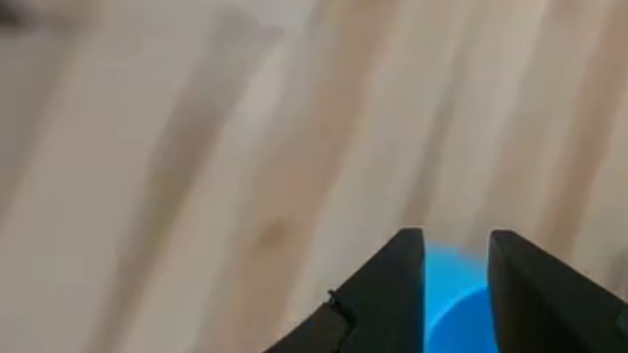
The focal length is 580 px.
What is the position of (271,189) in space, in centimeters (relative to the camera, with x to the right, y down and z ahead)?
(-2.3, 0.7, 33.5)

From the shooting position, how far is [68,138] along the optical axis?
0.994 feet

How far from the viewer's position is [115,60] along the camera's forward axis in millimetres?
305

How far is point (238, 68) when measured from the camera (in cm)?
32.3

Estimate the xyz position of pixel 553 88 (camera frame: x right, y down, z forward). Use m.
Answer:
(0.168, -0.061, 0.385)

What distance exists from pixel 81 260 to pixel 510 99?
27.1 cm

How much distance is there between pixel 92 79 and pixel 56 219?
70mm

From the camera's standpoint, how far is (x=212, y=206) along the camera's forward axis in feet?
1.07

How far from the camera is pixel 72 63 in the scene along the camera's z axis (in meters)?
0.30

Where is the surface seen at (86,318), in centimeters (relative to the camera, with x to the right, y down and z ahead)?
(-11.2, 7.1, 31.4)

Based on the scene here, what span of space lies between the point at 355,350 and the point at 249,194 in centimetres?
27.2

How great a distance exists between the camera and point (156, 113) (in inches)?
12.34

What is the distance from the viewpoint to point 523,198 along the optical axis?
38.6cm

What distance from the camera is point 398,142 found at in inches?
13.98

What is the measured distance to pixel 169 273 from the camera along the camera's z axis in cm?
32.4

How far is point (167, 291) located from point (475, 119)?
211 mm

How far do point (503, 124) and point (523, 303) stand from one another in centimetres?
31.7

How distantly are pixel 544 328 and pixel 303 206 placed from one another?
0.27 meters
